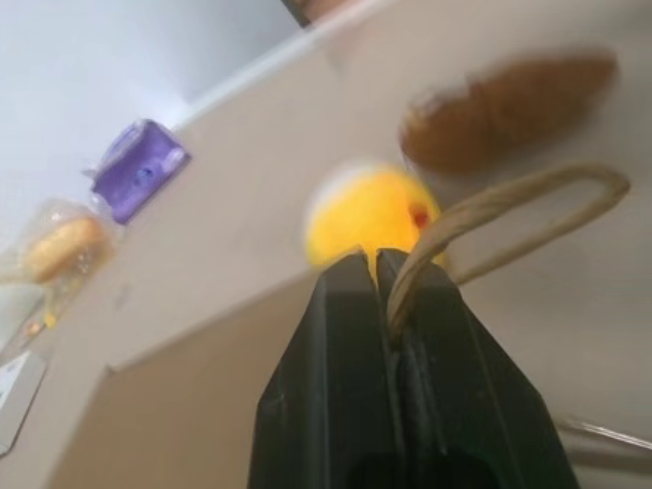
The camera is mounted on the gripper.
Query: What's the range from the camera to the spot at pixel 522,160? Reply in plain English.
Result: That's 278 mm.
Query: What's the range from the camera to the spot at pixel 46,316? Reply in plain English.
Result: That's 587 mm.
Query: What's the range from the camera to the spot at pixel 433,179? Reply in plain English.
Result: That's 298 mm.
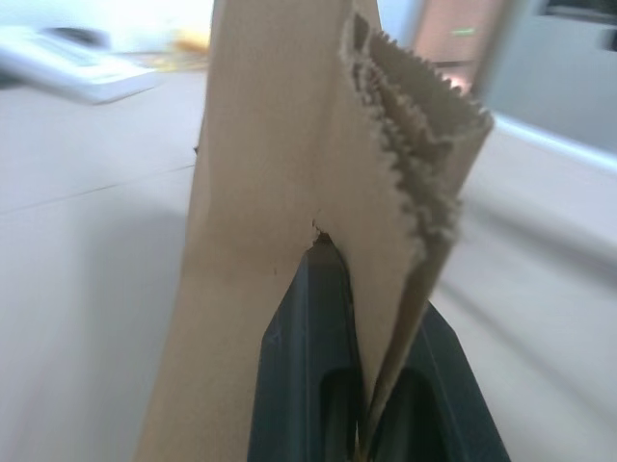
Query: What's the range from the camera to the spot at pixel 495,265? Reply in plain English.
Result: That's 295 mm.
Query: What's the range from the camera to the spot at pixel 562,392? Reply in plain English.
Result: That's 203 mm.
Query: What's the range from the camera to the spot at pixel 479,243? Reply in plain English.
Result: That's 318 mm.
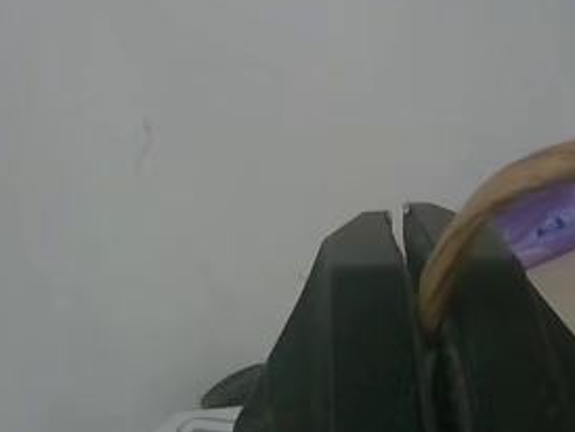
Query: What's the range from the camera to the spot at pixel 500,15? Reply in plain English.
Result: That's 850 mm.
Query: What's the range from the camera to the spot at pixel 173,391? Reply in plain English.
Result: That's 689 mm.
Query: What's the range from the camera to the spot at pixel 271,382? Reply in plain English.
Result: That's 68 mm.
